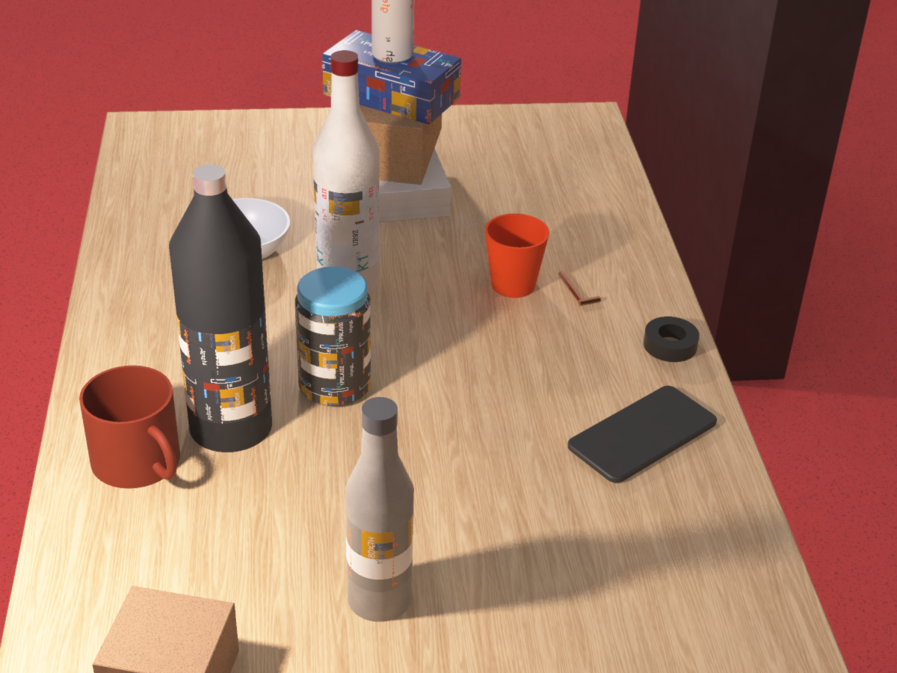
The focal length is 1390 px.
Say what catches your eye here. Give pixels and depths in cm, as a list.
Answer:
- hex key [576, 293]: 168.3 cm
- jar [333, 336]: 144.7 cm

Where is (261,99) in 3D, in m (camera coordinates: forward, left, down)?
(3.675, 0.493, -0.626)

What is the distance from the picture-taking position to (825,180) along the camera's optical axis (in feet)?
8.253

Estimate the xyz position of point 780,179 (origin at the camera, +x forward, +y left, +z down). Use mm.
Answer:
(2504, -597, -283)

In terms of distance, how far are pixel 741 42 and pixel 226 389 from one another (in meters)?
1.445

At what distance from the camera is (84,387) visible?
1.391 m

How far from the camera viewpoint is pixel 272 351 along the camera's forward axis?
5.201 ft

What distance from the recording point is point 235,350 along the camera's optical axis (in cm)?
137.2

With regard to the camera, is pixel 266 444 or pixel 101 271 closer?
pixel 266 444

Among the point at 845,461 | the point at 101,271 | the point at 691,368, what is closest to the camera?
the point at 691,368

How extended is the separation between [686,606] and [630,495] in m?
0.152

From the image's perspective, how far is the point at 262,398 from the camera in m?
1.435

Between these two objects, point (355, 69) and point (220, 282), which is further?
point (355, 69)

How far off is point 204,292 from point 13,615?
343 mm

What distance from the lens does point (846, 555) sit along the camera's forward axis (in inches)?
95.19

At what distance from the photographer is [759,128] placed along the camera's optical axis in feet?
7.991

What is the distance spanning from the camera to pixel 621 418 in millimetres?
1498

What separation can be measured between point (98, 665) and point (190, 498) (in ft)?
0.895
